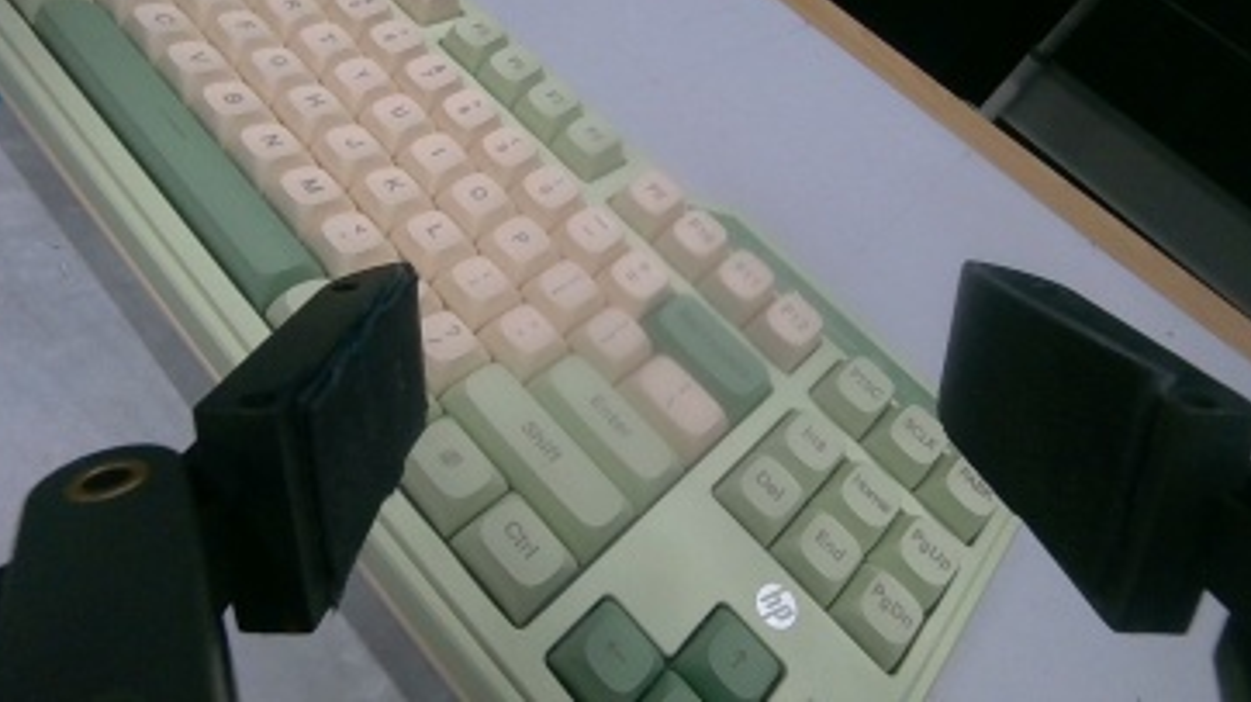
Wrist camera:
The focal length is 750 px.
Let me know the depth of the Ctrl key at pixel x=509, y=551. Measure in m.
0.16 meters
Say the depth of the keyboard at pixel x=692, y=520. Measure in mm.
180 millimeters
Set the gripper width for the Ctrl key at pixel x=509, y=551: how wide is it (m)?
0.02 meters
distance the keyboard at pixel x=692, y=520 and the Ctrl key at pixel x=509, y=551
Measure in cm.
5 centimeters
